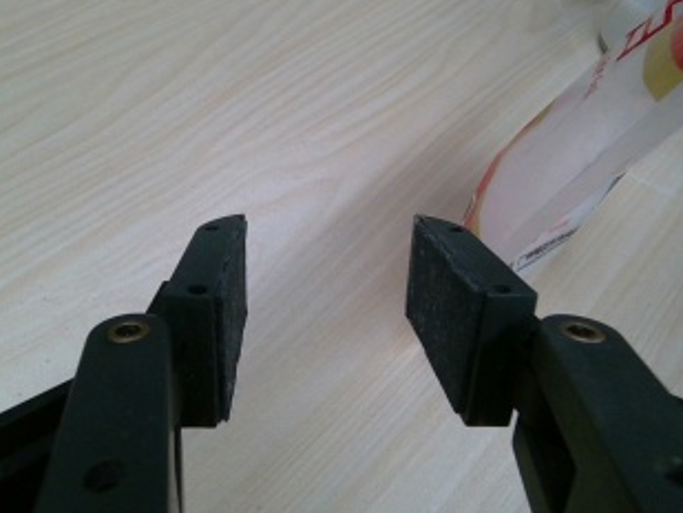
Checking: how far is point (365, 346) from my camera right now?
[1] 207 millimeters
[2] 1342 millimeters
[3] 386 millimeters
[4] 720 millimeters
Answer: 1
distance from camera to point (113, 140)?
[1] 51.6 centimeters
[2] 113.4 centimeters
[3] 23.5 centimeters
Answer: 3
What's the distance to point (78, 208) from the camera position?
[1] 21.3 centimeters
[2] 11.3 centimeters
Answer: 1
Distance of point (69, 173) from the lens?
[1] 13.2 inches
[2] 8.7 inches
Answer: 2
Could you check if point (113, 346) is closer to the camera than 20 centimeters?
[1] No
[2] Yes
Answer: 2
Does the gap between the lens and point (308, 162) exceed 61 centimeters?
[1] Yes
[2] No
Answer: 2
